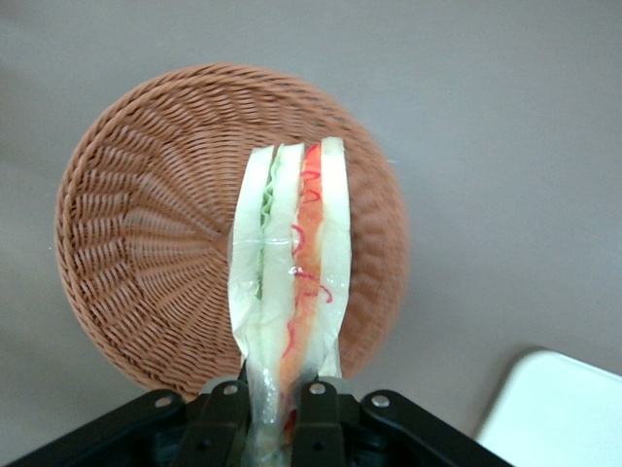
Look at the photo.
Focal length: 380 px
(1) Point to any tray, then give the depth in m. Return JSON.
Solution: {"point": [558, 413], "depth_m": 0.37}
(2) The basket at [136, 244] — depth? Measure in m. Roughly is fine. Return JSON.
Solution: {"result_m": 0.35}
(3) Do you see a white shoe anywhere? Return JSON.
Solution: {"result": false}
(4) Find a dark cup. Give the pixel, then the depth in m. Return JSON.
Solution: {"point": null, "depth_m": null}
(5) Give a pixel on the sandwich, and its distance along the optical axis in m. Return JSON.
Solution: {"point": [292, 282], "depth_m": 0.14}
